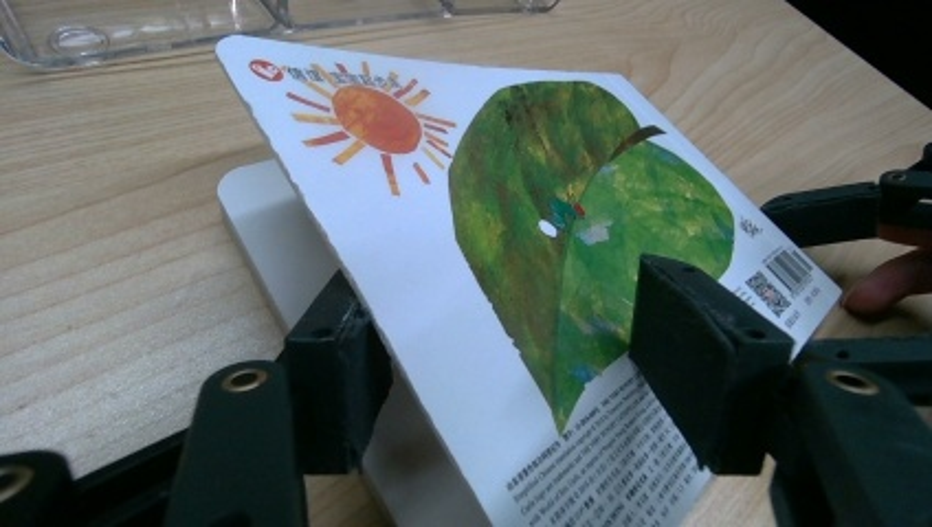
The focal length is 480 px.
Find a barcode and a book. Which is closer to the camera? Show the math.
Barcode: pixel (788, 266), depth ≈ 17.4 cm
Book: pixel (493, 181), depth ≈ 11.3 cm
Compare the depths: 11.3 < 17.4
Closer to the camera: book
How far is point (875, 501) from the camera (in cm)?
4.4
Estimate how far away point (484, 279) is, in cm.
9.2
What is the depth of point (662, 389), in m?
0.09
